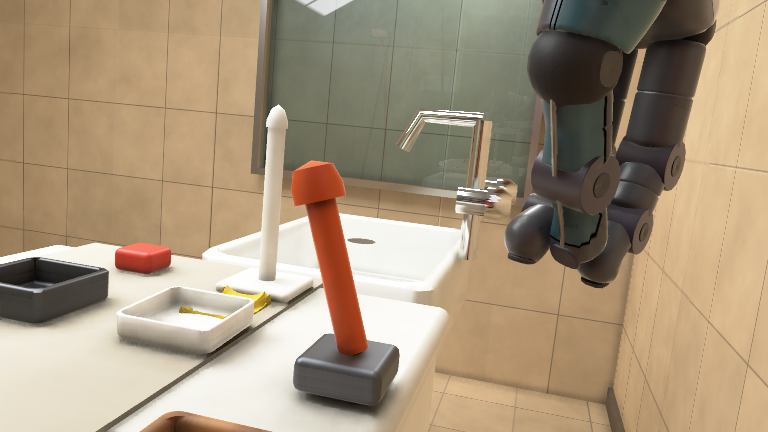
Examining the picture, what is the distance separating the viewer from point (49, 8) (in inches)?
120.95

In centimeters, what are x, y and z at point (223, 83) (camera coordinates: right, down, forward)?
(-76.1, -62.8, 288.3)

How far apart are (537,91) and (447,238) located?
1.567m

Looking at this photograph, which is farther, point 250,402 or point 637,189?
point 250,402

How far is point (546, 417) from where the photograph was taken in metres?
2.446

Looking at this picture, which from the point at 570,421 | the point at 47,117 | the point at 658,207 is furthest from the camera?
the point at 47,117

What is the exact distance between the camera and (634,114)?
25.4cm

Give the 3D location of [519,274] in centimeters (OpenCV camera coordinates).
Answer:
(58.9, 25.4, 264.3)

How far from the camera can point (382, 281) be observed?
3.645 ft

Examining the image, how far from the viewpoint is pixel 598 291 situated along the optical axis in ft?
8.425

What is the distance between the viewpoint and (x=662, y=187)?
249 mm

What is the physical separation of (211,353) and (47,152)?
3.109 meters

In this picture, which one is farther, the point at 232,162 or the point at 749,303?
the point at 232,162

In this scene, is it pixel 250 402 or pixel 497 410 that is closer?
pixel 250 402

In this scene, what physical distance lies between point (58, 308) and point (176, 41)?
2582 mm

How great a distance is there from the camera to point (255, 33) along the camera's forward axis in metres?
2.812

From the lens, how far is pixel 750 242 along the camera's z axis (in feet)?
3.972

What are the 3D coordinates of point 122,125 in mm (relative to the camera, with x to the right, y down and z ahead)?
(-1311, -454, 3049)

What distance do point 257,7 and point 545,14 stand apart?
9.236ft

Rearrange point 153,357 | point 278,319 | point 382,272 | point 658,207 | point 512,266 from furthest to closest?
point 512,266
point 658,207
point 382,272
point 278,319
point 153,357

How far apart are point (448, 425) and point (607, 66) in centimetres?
227.7

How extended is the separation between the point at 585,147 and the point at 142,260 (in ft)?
2.271

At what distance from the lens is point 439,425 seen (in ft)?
7.534
